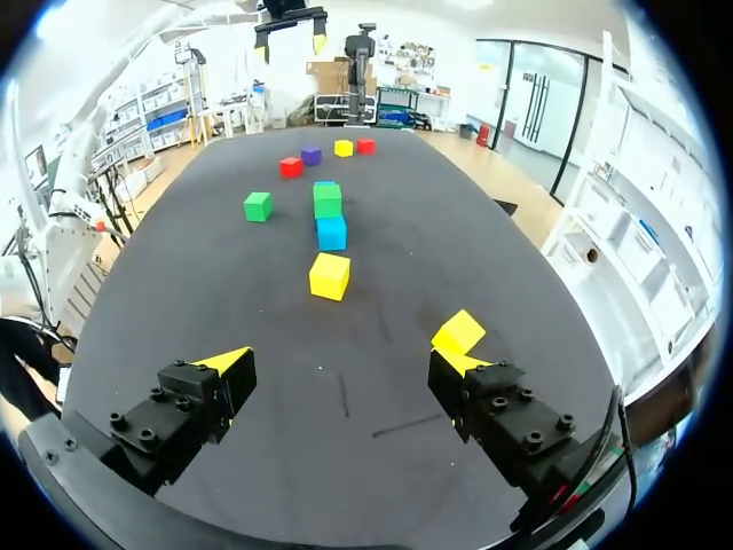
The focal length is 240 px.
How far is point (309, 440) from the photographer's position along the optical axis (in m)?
0.139

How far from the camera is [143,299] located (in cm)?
20.7

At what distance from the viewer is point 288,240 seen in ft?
0.949

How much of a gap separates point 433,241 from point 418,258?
45 mm

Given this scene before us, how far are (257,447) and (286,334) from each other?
103mm

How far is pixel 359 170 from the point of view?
0.447 metres

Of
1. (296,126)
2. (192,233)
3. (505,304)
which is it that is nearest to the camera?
(505,304)

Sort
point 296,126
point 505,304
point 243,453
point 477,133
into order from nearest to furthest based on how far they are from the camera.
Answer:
point 243,453 < point 505,304 < point 296,126 < point 477,133

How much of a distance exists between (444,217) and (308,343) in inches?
10.72

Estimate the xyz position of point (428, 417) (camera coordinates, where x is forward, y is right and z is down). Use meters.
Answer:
(0.153, 0.060, 0.116)

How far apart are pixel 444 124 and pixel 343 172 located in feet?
16.148

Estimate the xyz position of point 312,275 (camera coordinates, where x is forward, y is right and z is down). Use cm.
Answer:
(21.5, -3.5, 0.8)

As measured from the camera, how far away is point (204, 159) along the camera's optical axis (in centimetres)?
50.9

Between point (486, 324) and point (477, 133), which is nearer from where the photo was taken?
point (486, 324)

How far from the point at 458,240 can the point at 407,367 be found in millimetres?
200

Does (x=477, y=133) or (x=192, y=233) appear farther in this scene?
(x=477, y=133)

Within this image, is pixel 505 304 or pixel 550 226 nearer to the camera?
pixel 505 304

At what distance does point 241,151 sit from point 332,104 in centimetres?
344.9

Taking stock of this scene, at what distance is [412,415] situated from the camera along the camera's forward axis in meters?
0.155

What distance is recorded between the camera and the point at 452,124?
4114mm

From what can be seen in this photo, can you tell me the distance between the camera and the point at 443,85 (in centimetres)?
358.2

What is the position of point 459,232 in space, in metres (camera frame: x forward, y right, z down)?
(0.321, 0.157, -0.050)

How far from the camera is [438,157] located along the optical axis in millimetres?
548
